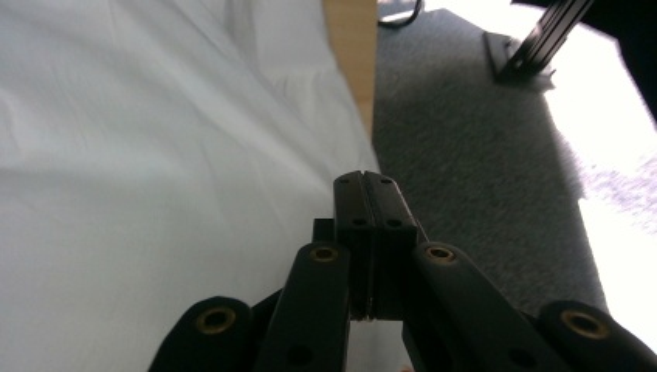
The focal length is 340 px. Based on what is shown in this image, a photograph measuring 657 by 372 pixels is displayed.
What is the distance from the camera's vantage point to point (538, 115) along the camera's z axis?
1.10 meters

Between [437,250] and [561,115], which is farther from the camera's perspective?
[561,115]

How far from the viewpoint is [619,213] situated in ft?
3.04

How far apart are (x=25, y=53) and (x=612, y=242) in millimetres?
1174

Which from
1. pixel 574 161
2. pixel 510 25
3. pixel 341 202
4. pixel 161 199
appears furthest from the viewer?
pixel 510 25

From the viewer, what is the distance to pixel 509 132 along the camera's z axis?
104.8 centimetres

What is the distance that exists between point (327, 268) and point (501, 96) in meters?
1.25

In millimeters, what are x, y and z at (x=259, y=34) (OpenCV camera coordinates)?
(-47, -104, 233)

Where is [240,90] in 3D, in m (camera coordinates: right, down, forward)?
(-0.053, -0.058, 0.206)

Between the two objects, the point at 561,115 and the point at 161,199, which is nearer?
the point at 161,199

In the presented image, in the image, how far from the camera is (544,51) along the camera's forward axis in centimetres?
116.0

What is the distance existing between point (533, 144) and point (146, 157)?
1.12 metres

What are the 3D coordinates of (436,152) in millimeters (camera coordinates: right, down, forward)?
(314, -96, 977)

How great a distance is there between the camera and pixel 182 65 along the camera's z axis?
209 mm

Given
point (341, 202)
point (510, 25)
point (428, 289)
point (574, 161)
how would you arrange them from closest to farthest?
point (428, 289) → point (341, 202) → point (574, 161) → point (510, 25)

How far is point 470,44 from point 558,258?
2.734 feet

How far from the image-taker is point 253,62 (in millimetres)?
218

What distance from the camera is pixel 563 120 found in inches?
43.30

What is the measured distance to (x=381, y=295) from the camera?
83 millimetres

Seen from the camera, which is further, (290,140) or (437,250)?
(290,140)

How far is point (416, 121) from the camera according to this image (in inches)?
40.72

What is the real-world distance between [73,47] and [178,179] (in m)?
0.12

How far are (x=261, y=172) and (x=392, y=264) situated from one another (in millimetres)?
118
